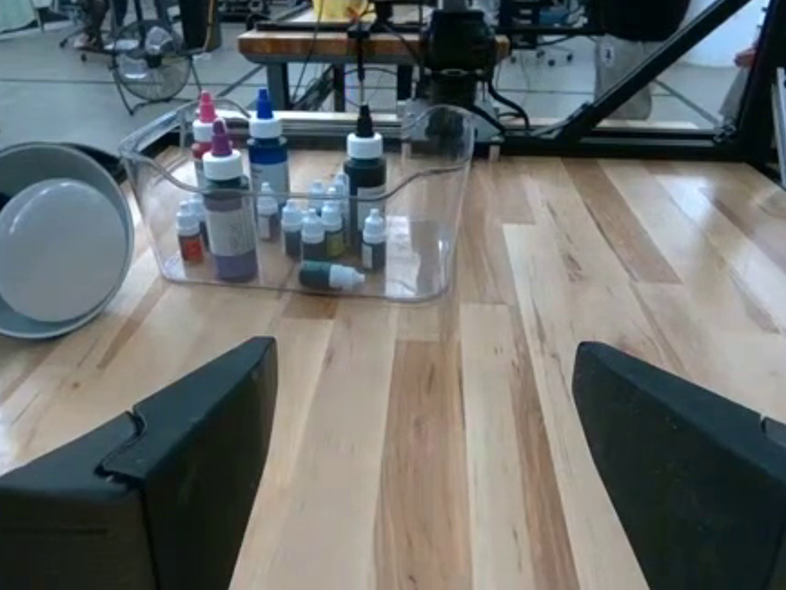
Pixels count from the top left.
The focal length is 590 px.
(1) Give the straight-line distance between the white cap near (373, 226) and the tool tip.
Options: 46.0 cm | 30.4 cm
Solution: 30.4 cm
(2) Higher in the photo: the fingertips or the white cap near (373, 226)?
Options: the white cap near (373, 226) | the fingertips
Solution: the white cap near (373, 226)
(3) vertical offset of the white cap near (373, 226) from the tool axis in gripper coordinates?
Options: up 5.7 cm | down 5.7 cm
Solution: down 5.7 cm
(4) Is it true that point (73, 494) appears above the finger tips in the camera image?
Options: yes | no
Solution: no
